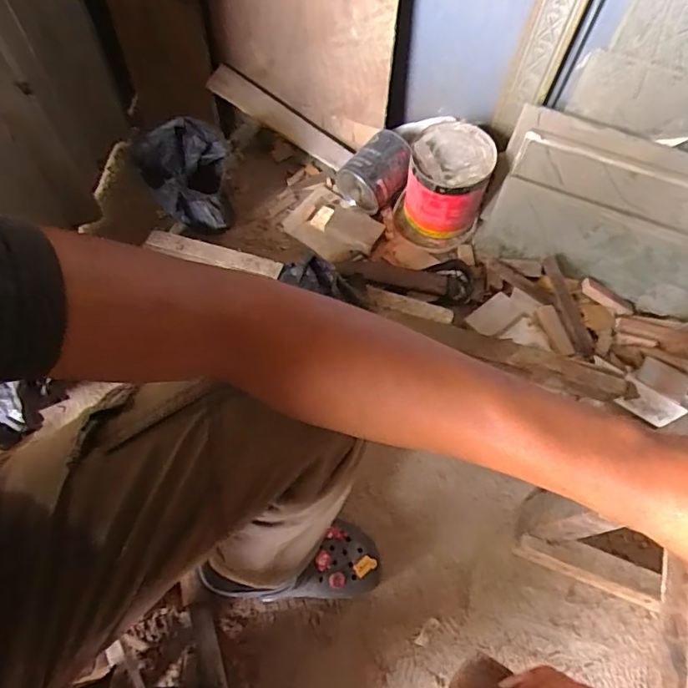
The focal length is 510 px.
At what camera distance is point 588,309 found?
928 mm

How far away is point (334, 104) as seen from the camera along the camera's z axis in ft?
3.462

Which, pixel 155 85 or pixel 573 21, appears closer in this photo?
pixel 573 21

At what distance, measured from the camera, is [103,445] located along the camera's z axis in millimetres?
372

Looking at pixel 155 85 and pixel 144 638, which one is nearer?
pixel 144 638

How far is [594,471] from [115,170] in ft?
3.980

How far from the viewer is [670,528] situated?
268 mm

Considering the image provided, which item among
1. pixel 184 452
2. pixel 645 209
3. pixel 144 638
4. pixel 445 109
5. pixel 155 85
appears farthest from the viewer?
pixel 155 85

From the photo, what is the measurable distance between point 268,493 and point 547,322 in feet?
2.413

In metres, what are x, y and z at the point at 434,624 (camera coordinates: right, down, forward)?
(0.131, 0.405, 0.734)

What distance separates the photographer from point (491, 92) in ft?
3.155

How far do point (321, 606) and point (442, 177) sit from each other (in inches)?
28.18

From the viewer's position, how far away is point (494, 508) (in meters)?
0.803

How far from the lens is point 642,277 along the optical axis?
91.9 centimetres

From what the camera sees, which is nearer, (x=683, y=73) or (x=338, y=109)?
(x=683, y=73)

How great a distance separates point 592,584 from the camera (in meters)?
0.747

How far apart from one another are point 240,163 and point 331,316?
3.200 feet

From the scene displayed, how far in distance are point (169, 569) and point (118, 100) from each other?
1.137 meters

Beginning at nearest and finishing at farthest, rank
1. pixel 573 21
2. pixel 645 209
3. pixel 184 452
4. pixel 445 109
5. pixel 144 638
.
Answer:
pixel 184 452 < pixel 144 638 < pixel 573 21 < pixel 645 209 < pixel 445 109

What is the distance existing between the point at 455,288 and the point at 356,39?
1.592ft

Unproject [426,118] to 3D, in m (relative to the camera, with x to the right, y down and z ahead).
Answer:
(0.170, -0.467, 1.052)

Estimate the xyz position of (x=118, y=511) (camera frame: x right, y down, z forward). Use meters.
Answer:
(-0.163, 0.121, 0.368)

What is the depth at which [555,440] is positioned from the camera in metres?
0.283
